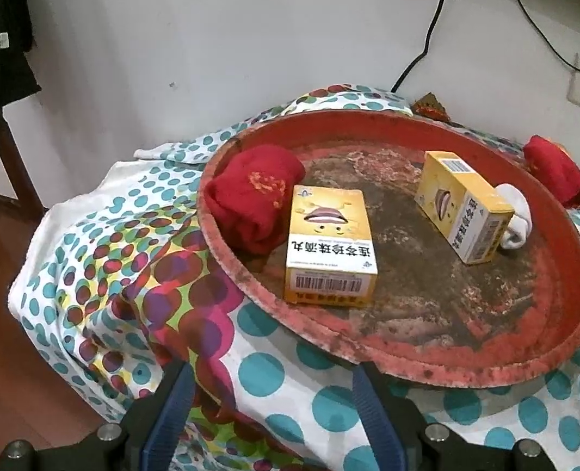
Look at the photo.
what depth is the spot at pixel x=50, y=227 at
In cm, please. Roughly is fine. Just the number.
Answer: 44
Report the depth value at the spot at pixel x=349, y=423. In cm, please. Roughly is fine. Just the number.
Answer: 14
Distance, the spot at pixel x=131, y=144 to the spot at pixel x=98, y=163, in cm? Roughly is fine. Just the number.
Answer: 19
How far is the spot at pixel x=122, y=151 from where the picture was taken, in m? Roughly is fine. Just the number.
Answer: 0.82
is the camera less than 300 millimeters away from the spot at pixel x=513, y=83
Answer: No.
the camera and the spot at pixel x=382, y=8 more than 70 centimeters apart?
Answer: No.
